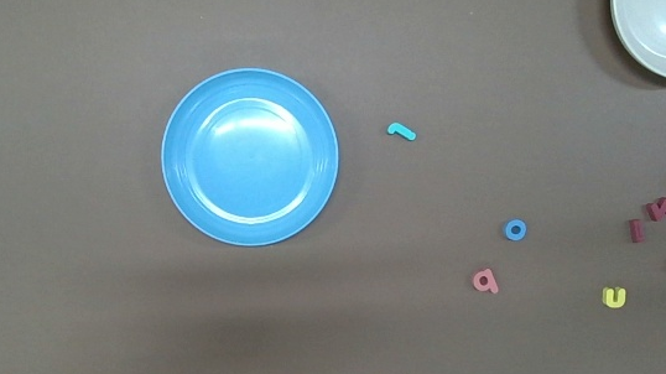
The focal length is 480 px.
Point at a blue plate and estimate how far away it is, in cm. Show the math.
Location: (249, 141)
Edge pixels: (250, 68), (250, 245)
Span in the image = 245 - 68 = 177 px
Real span ≈ 19.8 cm
Distance from the camera = focal length × real span / span in the image = 480 × 19.8 / 177 = 53.7 cm
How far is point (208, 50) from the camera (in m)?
0.544
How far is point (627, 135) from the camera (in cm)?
55.8
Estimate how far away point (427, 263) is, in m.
0.573
